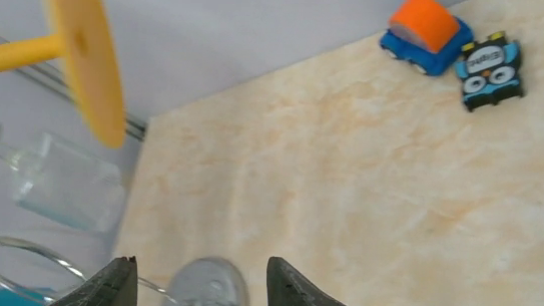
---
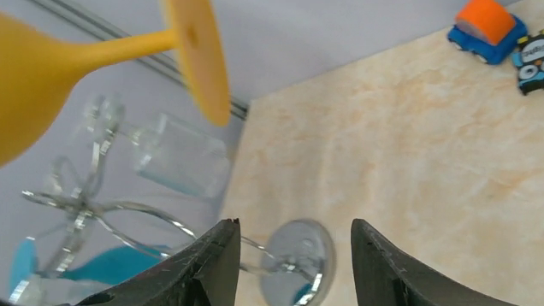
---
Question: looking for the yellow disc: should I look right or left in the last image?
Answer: left

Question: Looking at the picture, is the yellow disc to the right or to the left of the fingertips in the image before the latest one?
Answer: left

